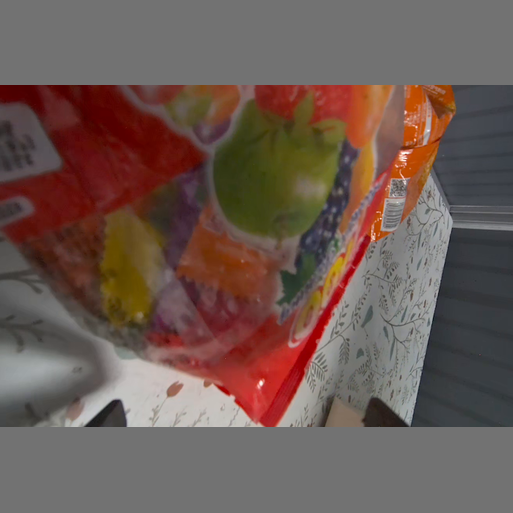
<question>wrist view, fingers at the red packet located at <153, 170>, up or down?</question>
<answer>I'd say up.</answer>
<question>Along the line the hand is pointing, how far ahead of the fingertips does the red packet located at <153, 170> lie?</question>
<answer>Roughly 0.008 m ahead of the tips.</answer>
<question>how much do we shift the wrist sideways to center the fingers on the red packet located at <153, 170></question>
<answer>Best guess: 0.022 m to the left.</answer>
